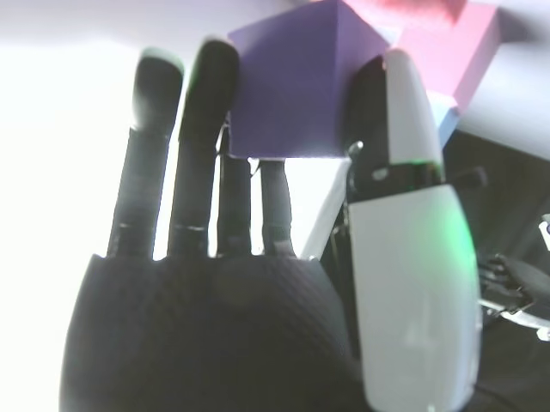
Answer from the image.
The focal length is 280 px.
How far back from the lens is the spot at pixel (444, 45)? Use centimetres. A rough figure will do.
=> The spot at pixel (444, 45) sits about 23 centimetres away.
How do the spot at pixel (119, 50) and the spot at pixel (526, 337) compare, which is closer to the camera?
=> The spot at pixel (119, 50), by the look of it.
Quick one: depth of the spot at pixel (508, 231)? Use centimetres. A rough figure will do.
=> Close to 68 centimetres.
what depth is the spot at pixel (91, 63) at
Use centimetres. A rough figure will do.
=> Approximately 19 centimetres.
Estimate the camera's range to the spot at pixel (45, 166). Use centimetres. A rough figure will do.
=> 20 centimetres or so.
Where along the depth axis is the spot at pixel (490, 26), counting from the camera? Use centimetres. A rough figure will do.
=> Close to 20 centimetres.
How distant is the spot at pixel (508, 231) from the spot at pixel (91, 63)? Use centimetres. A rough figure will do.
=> ~90 centimetres
